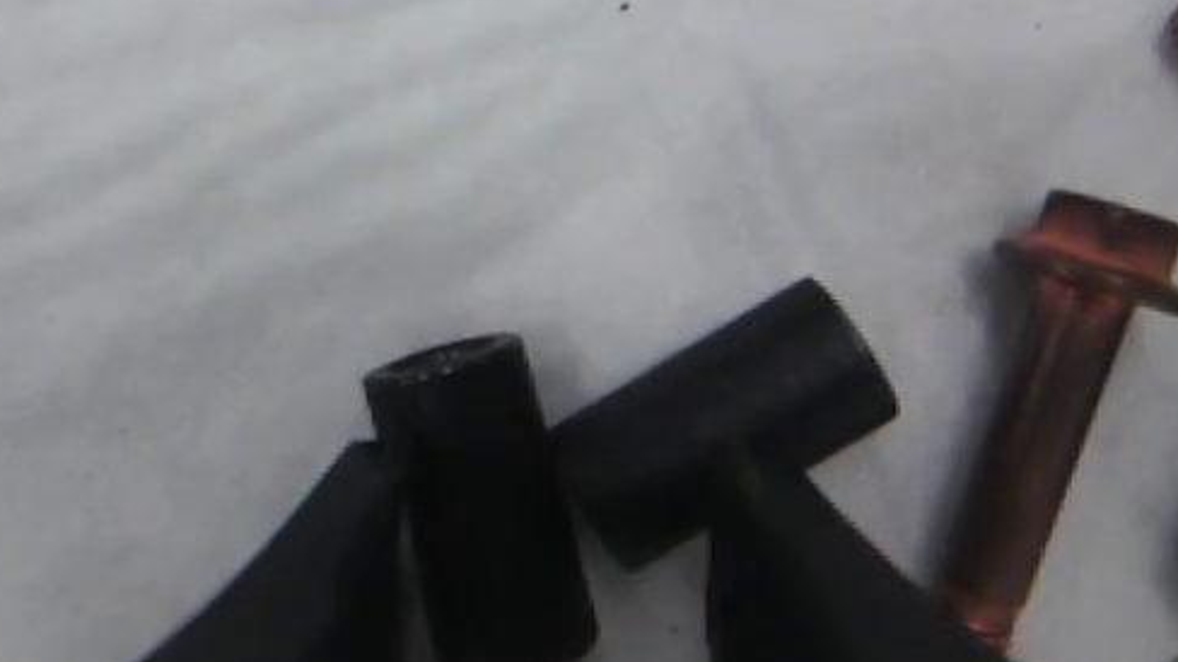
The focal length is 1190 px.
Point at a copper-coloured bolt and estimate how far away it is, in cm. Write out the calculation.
Location: (1063, 392)
Edges: (936, 568), (1135, 209)
Apparent span = √((1135 - 936)² + (568 - 209)²) = 410 px
True span ≈ 4.8 cm
Distance from the camera = focal length · true span / apparent span = 1190 · 4.8 / 410 = 13.9 cm
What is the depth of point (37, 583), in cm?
13.7
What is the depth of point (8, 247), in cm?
13.5
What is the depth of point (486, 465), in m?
0.12
